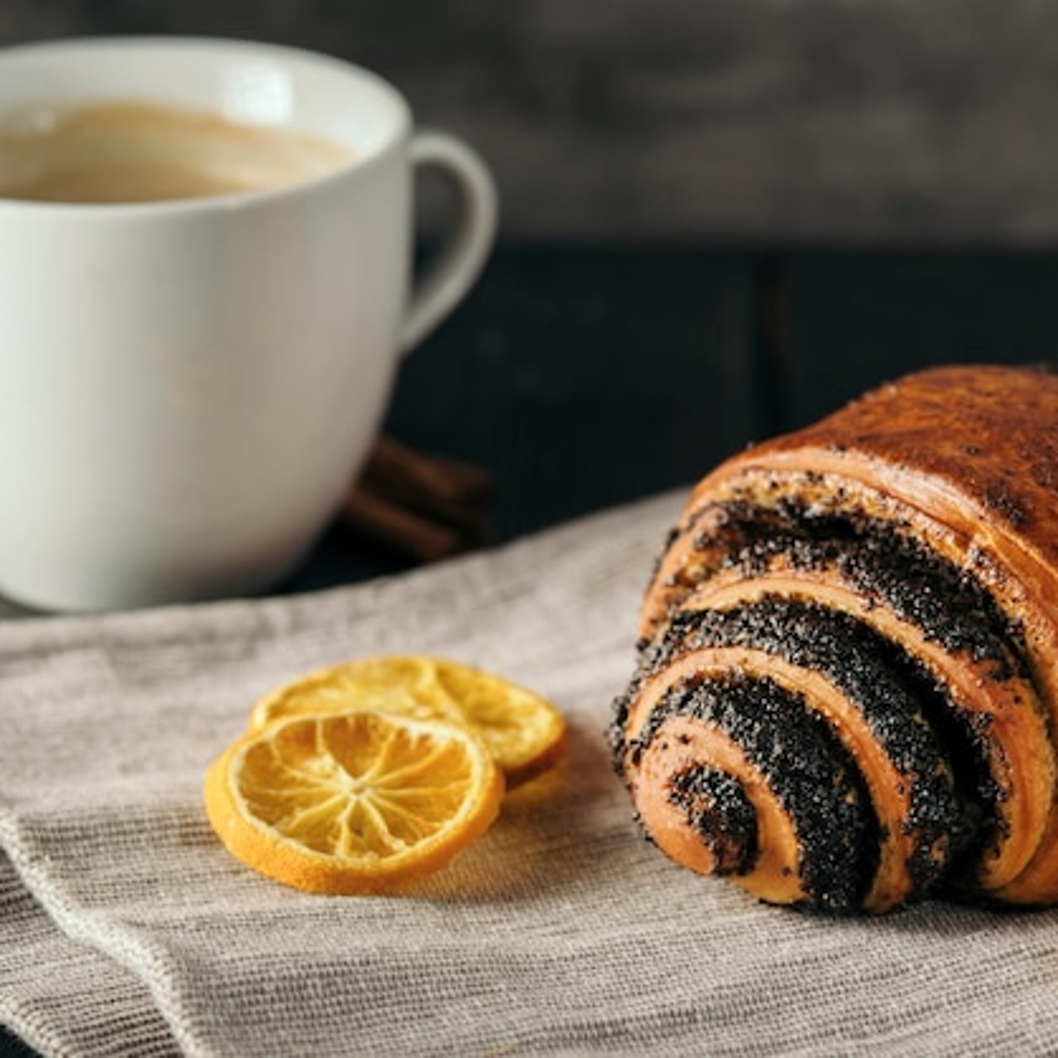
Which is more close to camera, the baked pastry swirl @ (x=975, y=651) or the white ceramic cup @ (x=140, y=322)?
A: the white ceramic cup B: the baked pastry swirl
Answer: B
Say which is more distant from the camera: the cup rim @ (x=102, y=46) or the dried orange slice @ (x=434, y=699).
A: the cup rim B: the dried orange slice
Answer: A
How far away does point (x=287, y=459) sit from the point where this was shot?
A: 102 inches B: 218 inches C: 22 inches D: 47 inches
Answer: C
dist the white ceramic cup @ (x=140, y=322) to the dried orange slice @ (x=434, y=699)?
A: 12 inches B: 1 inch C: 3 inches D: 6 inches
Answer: C
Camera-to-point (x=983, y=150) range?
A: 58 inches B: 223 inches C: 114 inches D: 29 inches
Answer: D
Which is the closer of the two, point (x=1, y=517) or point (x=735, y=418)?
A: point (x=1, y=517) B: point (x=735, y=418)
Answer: A
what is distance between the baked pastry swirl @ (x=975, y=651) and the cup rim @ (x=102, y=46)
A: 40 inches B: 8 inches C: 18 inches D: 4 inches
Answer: B
